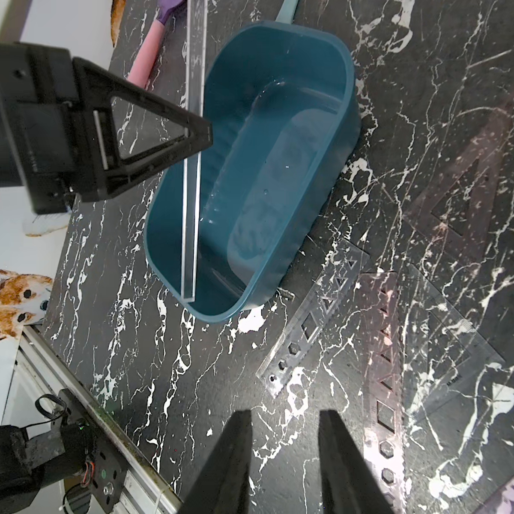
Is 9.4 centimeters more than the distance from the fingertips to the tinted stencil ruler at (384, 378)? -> No.
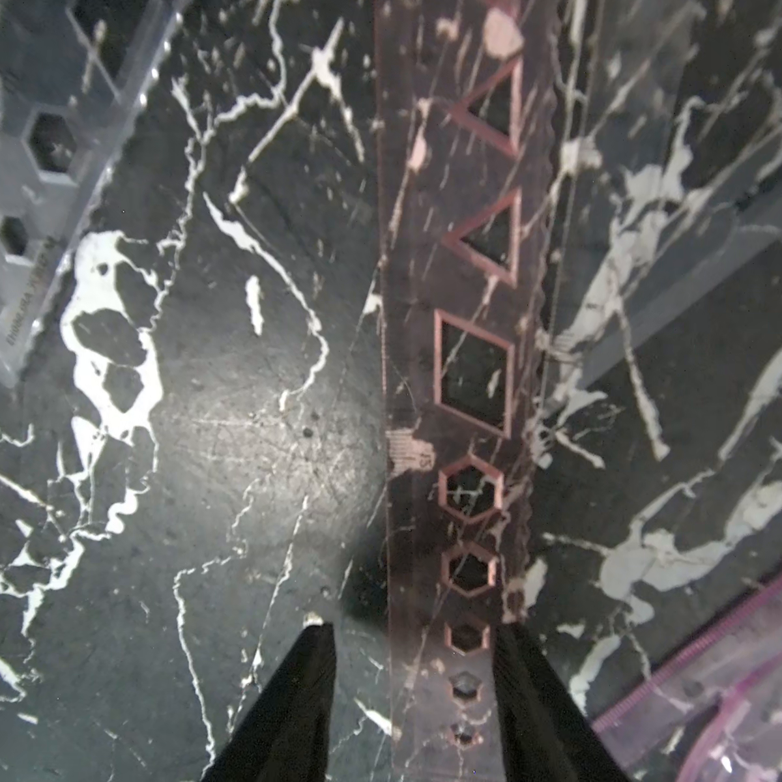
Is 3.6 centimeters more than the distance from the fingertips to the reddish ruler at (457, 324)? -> No.
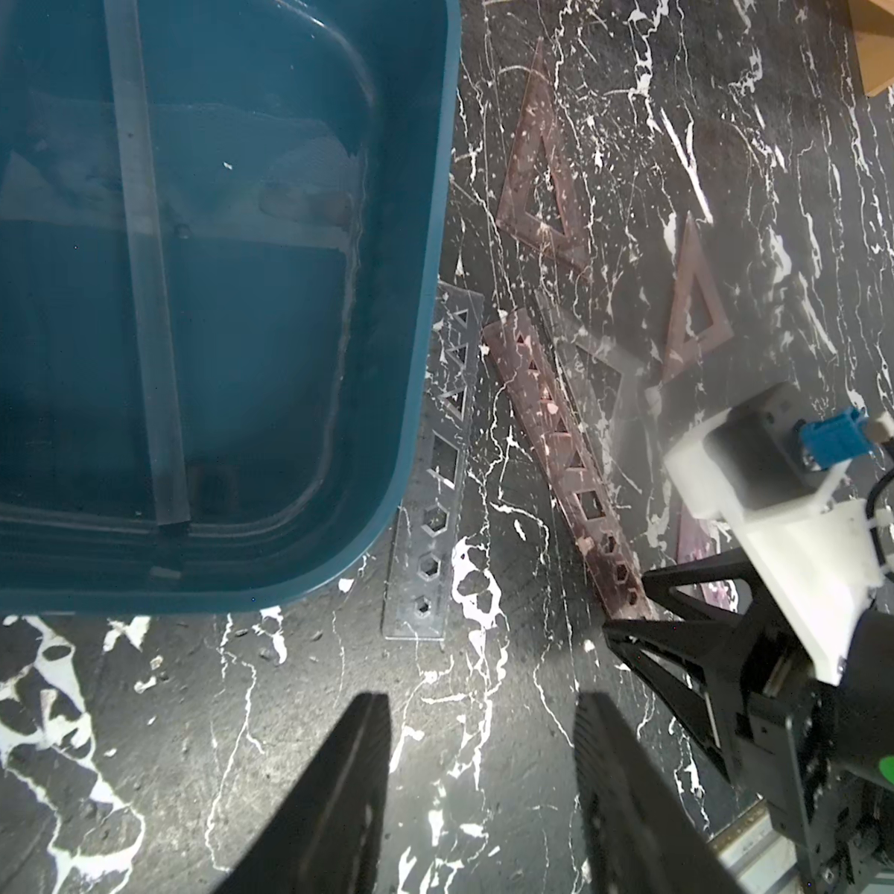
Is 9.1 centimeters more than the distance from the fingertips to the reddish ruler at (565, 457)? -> No.
